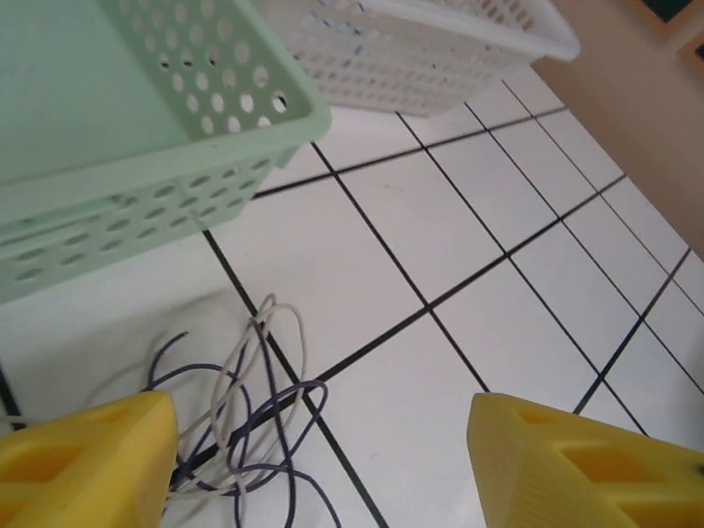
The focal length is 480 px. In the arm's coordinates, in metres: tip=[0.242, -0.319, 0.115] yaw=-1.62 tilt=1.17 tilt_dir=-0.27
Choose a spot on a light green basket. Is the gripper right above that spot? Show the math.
Light green basket: pixel (112, 106)
Where the gripper would land: (182, 496)
Offset right in the image ≈ -0.069 m
Offset up in the image ≈ 0.173 m
Image right, in the arm's axes = (cos(yaw), sin(yaw)) = (cos(-1.62), sin(-1.62)) = (-0.049, -0.999)
Image up, in the arm's axes = (-sin(yaw), cos(yaw)) = (0.999, -0.049)
Move = offset right × image right + offset up × image up = -0.069 × (-0.049, -0.999) + 0.173 × (0.999, -0.049) = (0.176, 0.060) m
Goal = tip + move = (0.242, -0.319) + (0.176, 0.060) = (0.418, -0.259) m
Length of the move = √(0.176² + 0.060²) = 0.186 m
Lined up (within 0.02 m)? 0.186 ≥ 0.02, so no
